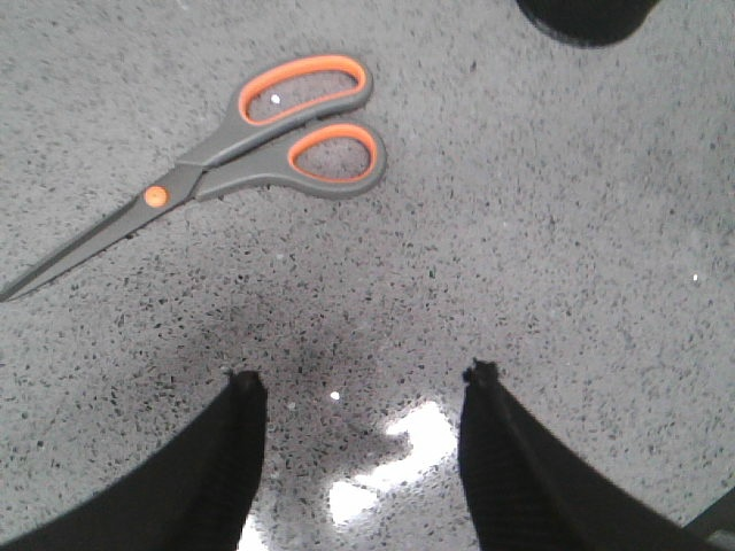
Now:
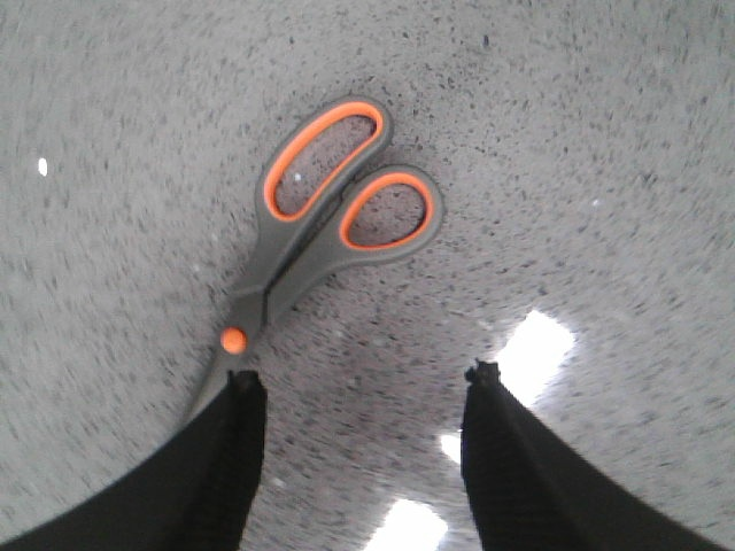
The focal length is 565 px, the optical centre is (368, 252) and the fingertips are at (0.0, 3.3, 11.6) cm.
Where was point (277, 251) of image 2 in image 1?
[229, 144]
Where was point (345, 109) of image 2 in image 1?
[338, 62]
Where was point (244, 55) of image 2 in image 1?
out of view
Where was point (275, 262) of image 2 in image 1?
[222, 150]
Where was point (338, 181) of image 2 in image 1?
[306, 113]
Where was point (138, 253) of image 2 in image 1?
[111, 96]
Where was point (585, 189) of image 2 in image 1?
[501, 210]
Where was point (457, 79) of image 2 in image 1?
[438, 84]
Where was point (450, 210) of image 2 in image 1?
[388, 180]
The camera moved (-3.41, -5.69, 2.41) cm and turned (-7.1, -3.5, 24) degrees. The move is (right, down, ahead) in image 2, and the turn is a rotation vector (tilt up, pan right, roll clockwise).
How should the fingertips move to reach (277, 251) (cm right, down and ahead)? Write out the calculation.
Match in image 1: (229, 144)
Lens distortion: small
With the camera's turn undone = (229, 144) rotated by (7.1, 3.5, -24) degrees = (215, 134)
Disparity in y = 134 - 251 = -117 px
Pixels from centre = 134 - 252 = -118 px
Depth = (focal length * move down - pixels from centre * move ahead) / disparity = (565 * (-5.69) - (-118) * 2.41) / (-117) = (-3214.85 - (-284.38)) / (-117) = -2930.47 / (-117) = 25.0 cm
Right of the camera = (x - centre x) * depth / focal length = (277 - 368) * 25.0 / 565 = -4.0 cm
Down from the camera = (y - centre y) * depth / focal length = (251 - 252) * 25.0 / 565 = 0.0 cm
Offset = (right, down, depth) - fingertips = (-4.0, 0.0, 25.0) - (0.0, 3.3, 11.6) = (-4.0, -3.3, 13.4) cm
Would closing now pinch that exact spot? no
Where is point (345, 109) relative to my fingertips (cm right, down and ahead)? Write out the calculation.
Match in image 1: (338, 62)
Lens distortion: small
With the camera's turn undone = (338, 62) rotated by (7.1, 3.5, -24) degrees = (278, 7)
Disparity in y = 7 - 109 = -102 px
Pixels from centre = 7 - 252 = -245 px
Depth = (focal length * move down - pixels from centre * move ahead) / disparity = (565 * (-5.69) - (-245) * 2.41) / (-102) = (-3214.85 - (-590.45)) / (-102) = -2624.4 / (-102) = 25.7 cm
Right of the camera = (x - centre x) * depth / focal length = (345 - 368) * 25.7 / 565 = -1.0 cm
Down from the camera = (y - centre y) * depth / focal length = (109 - 252) * 25.7 / 565 = -6.5 cm
Offset = (right, down, depth) - fingertips = (-1.0, -6.5, 25.7) - (0.0, 3.3, 11.6) = (-1.0, -9.8, 14.1) cm
Would closing now pinch that exact spot? no
